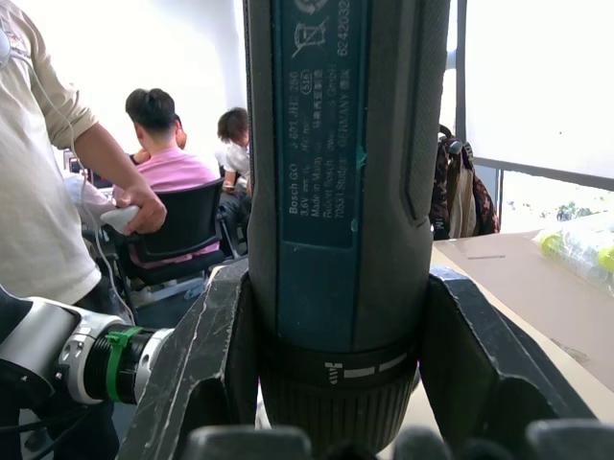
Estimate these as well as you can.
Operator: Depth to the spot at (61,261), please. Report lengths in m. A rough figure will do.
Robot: 0.71 m
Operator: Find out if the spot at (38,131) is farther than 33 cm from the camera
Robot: yep
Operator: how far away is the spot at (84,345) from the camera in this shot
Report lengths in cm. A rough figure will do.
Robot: 28 cm
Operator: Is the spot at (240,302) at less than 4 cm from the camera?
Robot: nope
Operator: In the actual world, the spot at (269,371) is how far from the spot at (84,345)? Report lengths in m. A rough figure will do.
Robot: 0.26 m
